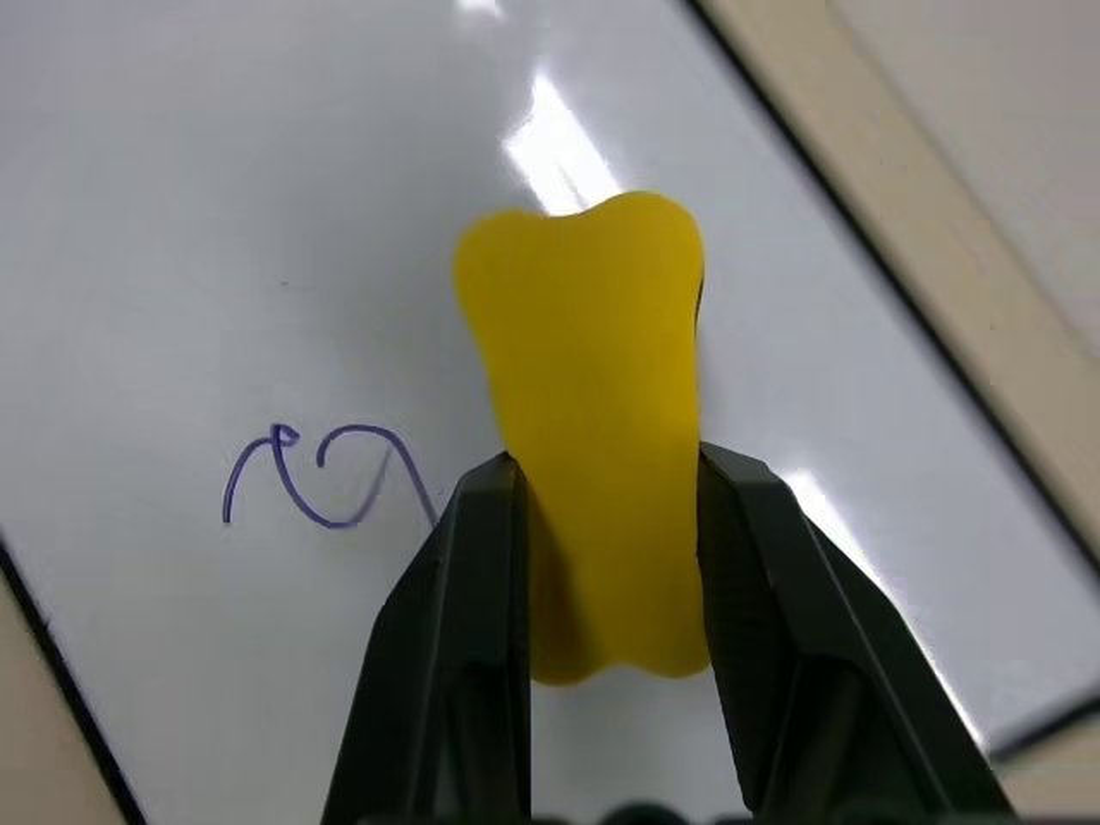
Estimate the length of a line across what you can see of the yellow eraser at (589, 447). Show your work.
Real size ≈ 6.2 cm
Edge pixels: (575, 213), (603, 670)
Size in pixels = √((603 − 575)² + (670 − 213)²) = 458 px
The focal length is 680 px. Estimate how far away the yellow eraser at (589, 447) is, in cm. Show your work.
Depth = focal length × real size ÷ size in pixels = 680 × 6.2 ÷ 458 = 9.2 cm
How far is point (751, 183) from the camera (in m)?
0.134
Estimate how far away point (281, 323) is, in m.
0.146
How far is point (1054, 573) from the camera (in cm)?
12.7
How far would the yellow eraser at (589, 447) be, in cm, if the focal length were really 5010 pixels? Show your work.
Depth = focal length × real size ÷ size in pixels = 5010 × 6.2 ÷ 458 = 67.8 cm
